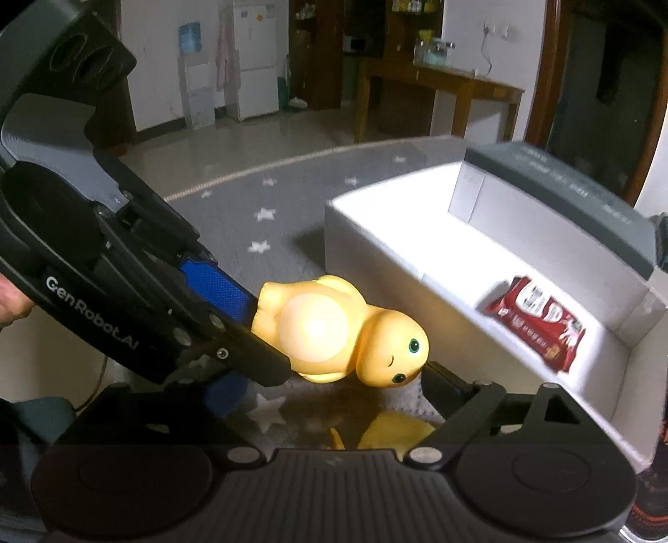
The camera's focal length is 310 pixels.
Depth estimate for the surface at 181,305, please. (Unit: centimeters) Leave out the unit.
9.0
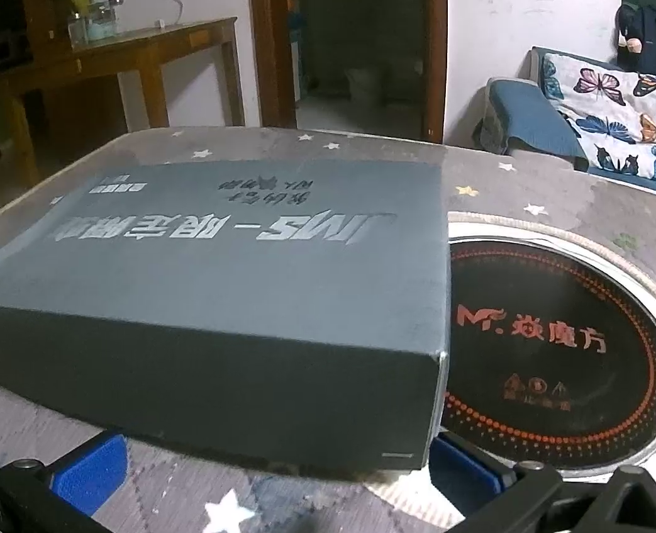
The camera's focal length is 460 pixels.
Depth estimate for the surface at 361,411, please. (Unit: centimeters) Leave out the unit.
16.6
